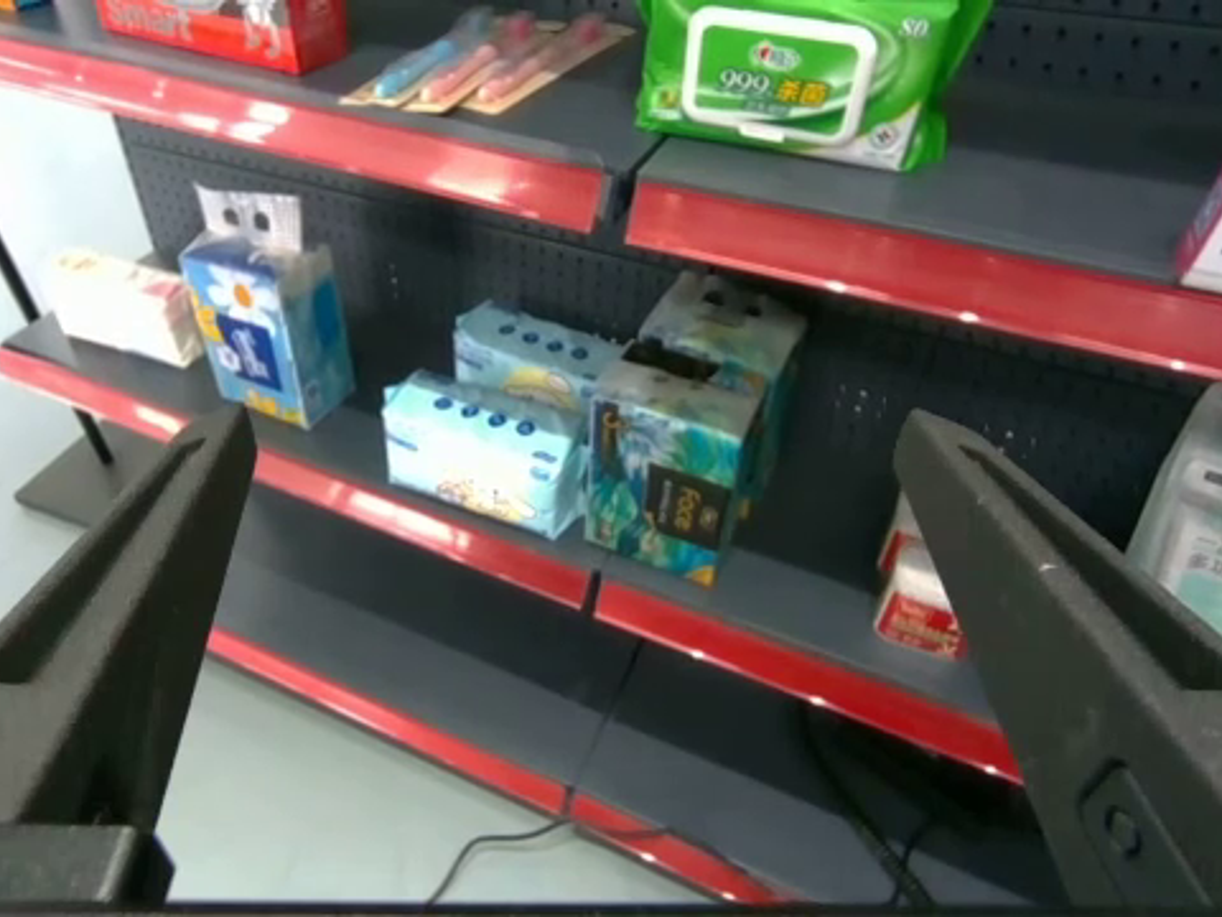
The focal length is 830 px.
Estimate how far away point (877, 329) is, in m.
0.815
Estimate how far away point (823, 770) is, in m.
1.040
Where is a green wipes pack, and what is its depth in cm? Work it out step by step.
Position in the image: (787, 77)
Opposite edges: (642, 85), (945, 85)
Size in the image = 945 − 642 = 303 px
Physical size ≈ 18.8 cm
Depth = focal length × physical size / size in the image = 830 × 18.8 / 303 = 51.5 cm
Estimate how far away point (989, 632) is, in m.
0.103
